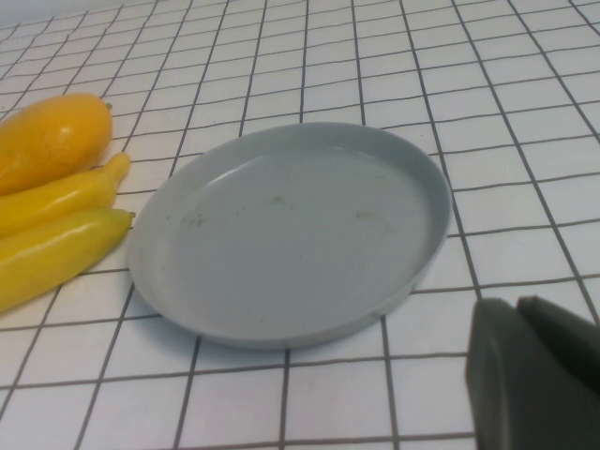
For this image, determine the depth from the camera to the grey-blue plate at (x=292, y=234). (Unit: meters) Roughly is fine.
0.36 meters
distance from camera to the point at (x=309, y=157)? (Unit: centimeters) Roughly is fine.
41 centimeters
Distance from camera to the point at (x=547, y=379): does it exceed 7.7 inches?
No
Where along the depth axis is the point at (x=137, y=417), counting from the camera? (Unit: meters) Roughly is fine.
0.28 meters
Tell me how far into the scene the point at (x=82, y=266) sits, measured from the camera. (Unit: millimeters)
357 millimeters
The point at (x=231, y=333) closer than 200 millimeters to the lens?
No
